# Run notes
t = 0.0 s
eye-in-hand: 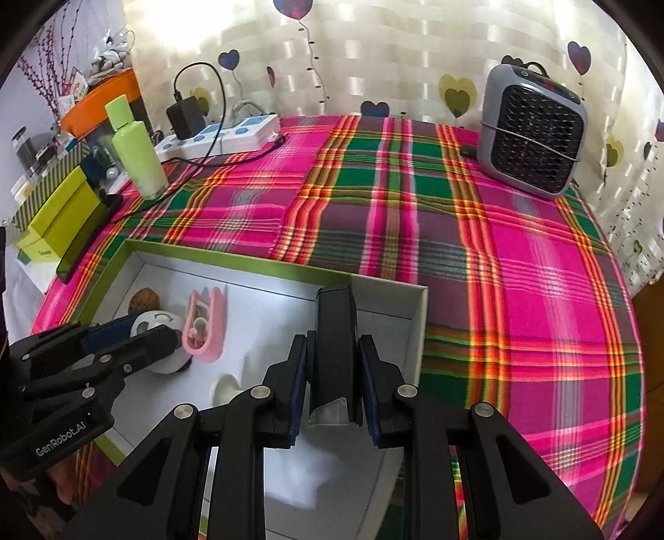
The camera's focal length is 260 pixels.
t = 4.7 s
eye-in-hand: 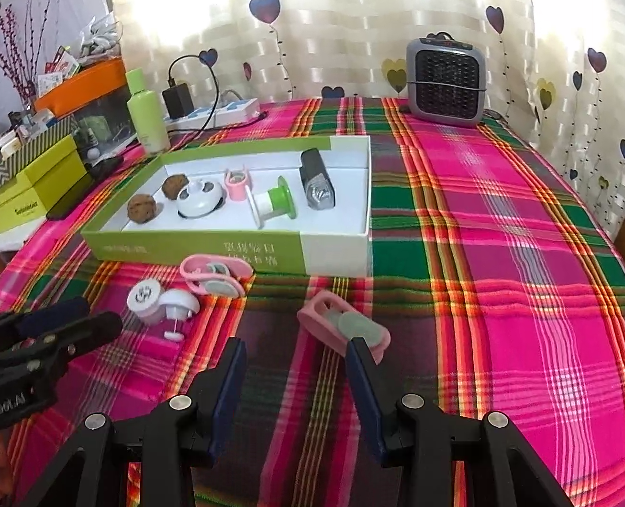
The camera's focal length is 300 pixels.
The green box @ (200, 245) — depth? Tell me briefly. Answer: Somewhere near 182 millimetres.
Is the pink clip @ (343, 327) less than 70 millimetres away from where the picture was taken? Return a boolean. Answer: false
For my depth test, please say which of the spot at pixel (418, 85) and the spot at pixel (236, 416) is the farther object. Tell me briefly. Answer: the spot at pixel (418, 85)
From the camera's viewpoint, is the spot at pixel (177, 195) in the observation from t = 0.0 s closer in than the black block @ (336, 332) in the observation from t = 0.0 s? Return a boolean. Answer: false
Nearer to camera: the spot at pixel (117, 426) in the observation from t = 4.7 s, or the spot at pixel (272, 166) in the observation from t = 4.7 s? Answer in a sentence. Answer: The spot at pixel (117, 426) in the observation from t = 4.7 s is nearer the lens.
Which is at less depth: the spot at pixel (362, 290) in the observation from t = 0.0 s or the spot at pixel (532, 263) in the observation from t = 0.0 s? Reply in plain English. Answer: Going with the spot at pixel (362, 290) in the observation from t = 0.0 s.
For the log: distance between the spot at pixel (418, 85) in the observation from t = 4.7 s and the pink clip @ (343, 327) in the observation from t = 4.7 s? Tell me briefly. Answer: Roughly 379 millimetres.
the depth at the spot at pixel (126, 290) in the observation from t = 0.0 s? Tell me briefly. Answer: 180 millimetres from the camera.
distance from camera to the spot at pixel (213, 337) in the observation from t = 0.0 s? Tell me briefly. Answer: 135 millimetres from the camera.
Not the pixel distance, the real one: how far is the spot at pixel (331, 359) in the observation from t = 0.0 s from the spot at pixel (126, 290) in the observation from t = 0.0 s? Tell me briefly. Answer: Best guess: 203 millimetres.
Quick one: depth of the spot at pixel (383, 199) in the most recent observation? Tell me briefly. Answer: Roughly 240 millimetres from the viewpoint.
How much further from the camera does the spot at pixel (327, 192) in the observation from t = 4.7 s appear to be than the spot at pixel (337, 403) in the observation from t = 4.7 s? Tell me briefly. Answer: Just about 99 millimetres.
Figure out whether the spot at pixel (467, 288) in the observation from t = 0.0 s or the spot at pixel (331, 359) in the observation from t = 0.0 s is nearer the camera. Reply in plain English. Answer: Should be the spot at pixel (331, 359) in the observation from t = 0.0 s.
